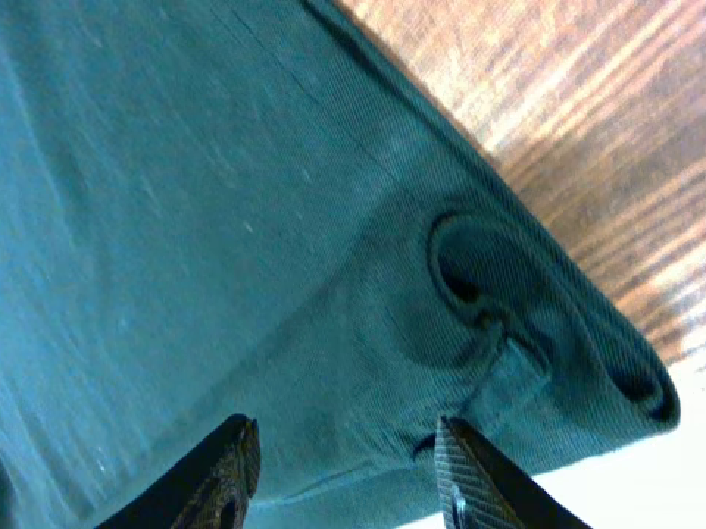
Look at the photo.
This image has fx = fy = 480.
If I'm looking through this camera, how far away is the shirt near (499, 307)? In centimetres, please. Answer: roughly 11.5 centimetres
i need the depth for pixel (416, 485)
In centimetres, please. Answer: roughly 15.1 centimetres
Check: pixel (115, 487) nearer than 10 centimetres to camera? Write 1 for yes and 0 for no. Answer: 0
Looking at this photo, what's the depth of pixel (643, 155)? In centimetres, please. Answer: roughly 9.3 centimetres
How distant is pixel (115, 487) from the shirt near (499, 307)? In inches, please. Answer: roughly 11.3 inches
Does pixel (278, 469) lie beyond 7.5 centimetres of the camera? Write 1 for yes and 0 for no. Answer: 1
